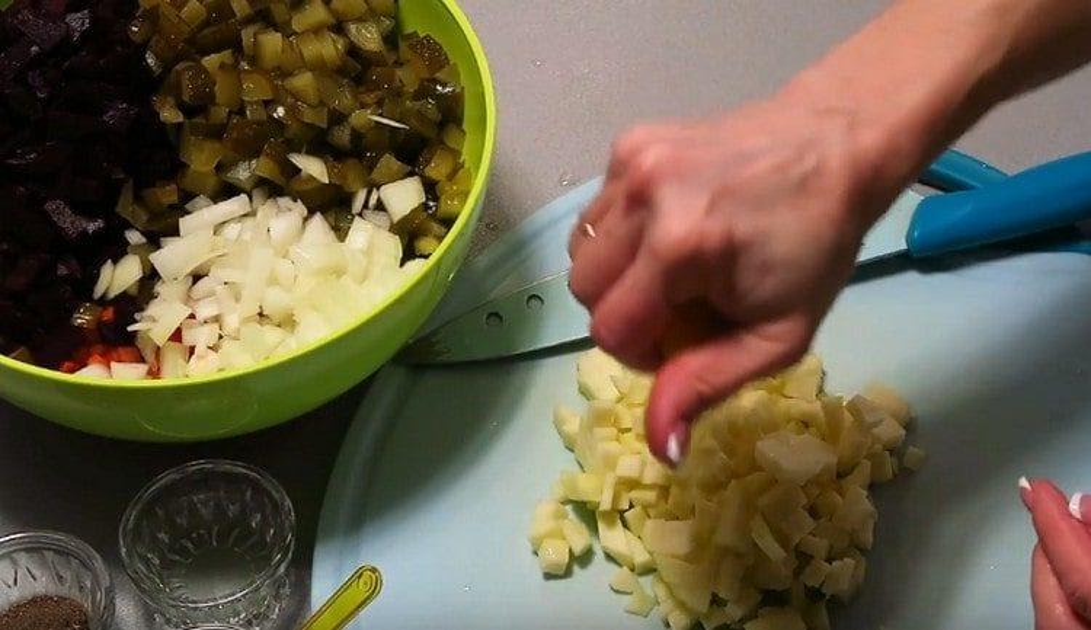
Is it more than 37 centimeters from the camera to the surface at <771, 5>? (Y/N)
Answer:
Y
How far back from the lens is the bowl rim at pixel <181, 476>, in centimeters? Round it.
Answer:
approximately 64 centimeters
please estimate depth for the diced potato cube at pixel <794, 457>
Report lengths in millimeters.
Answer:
approximately 615 millimeters
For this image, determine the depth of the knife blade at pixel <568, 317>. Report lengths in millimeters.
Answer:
approximately 669 millimeters
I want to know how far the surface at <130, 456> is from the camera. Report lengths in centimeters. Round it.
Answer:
approximately 66 centimeters
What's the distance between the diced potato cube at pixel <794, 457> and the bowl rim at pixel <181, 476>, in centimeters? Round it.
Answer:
approximately 21 centimeters
